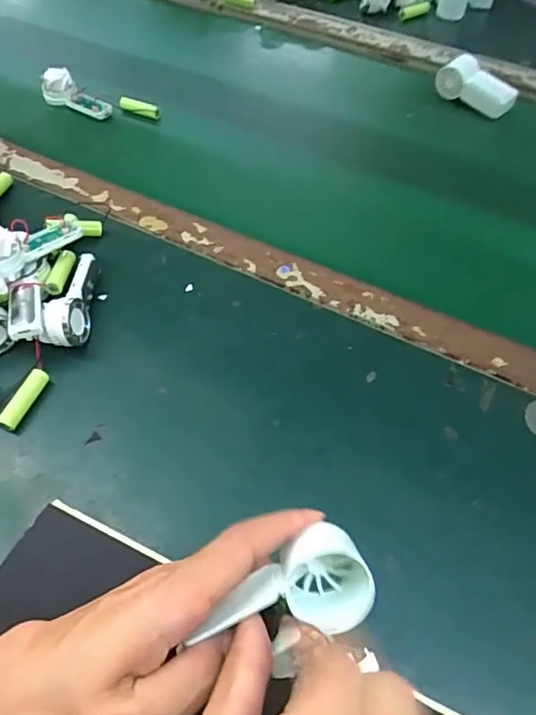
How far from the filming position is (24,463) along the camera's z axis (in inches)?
15.81

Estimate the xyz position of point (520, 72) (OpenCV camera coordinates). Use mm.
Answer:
(322, -363, 684)

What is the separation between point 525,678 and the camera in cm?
32.5

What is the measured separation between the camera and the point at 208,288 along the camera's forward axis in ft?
1.642

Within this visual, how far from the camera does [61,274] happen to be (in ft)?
1.571

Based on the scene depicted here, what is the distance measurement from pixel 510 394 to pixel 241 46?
0.611 m

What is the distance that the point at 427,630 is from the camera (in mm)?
344

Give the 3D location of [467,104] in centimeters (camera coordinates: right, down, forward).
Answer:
(24.5, -31.1, 65.9)

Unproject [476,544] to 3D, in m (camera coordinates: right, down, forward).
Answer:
(0.145, 0.130, 0.373)

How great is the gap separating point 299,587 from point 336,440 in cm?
16.0

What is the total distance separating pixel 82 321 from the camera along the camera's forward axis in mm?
459

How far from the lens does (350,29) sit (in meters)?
0.737

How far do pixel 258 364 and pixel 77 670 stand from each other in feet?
0.900

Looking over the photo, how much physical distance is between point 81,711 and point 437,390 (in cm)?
33.0

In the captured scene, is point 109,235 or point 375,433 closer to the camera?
point 375,433

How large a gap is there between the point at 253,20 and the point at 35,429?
673mm

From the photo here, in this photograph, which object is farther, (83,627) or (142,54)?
(142,54)

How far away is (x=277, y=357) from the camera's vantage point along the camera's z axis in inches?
17.83

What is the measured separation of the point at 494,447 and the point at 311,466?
0.461 ft

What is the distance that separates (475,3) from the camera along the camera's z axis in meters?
0.759

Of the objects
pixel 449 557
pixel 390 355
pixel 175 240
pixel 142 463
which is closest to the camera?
pixel 449 557

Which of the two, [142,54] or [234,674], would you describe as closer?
[234,674]

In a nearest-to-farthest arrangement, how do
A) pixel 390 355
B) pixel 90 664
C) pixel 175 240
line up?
1. pixel 90 664
2. pixel 390 355
3. pixel 175 240
